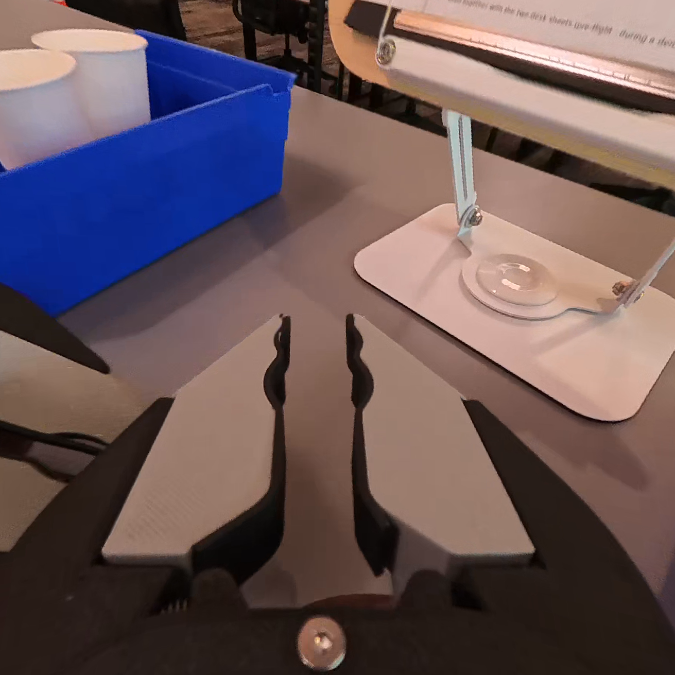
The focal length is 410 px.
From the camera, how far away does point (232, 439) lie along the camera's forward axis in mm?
82

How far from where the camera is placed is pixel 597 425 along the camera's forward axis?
0.256 metres

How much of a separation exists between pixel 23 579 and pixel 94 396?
83 millimetres

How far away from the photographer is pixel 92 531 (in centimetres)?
6.3

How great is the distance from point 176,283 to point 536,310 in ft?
0.896

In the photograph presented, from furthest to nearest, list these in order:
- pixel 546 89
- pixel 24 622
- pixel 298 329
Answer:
pixel 298 329 → pixel 546 89 → pixel 24 622

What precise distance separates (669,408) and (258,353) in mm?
283

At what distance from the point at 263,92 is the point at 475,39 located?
7.10 inches

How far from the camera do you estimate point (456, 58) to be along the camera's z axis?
0.213 meters

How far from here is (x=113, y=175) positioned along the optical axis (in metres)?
0.265

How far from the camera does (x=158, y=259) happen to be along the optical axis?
1.118 ft

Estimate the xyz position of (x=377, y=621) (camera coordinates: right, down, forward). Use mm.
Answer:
(5, 36, 50)

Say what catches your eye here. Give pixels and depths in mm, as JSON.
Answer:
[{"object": "blue bin", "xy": [125, 205], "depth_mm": 286}, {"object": "white document stand", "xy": [536, 345], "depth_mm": 297}]

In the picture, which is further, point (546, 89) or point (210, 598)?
point (546, 89)

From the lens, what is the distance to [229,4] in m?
4.784

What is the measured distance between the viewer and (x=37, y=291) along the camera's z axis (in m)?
0.263

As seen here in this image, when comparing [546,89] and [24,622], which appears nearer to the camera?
[24,622]

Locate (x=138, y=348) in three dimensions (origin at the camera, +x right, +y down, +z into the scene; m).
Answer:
(-0.135, 0.009, 0.272)
